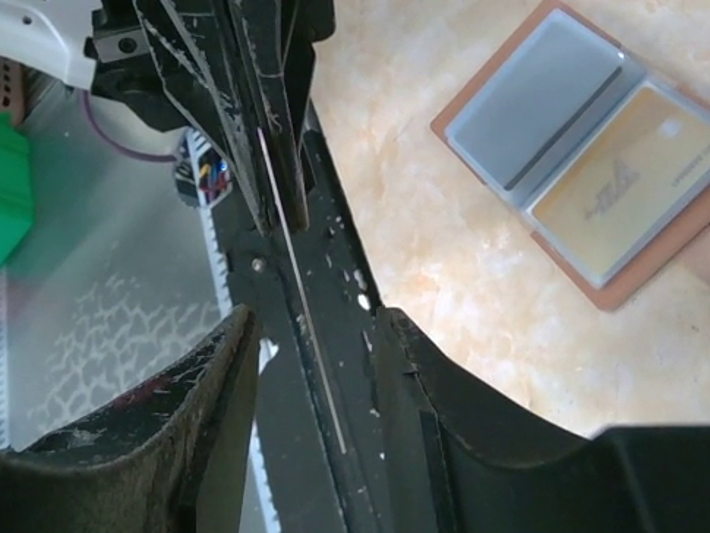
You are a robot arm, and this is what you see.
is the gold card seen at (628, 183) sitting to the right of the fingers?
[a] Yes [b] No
a
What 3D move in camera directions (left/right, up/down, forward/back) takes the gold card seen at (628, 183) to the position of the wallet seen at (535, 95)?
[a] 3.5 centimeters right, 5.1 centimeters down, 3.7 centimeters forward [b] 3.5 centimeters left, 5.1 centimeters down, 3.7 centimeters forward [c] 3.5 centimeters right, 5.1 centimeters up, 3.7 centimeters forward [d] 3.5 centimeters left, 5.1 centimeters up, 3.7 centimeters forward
d
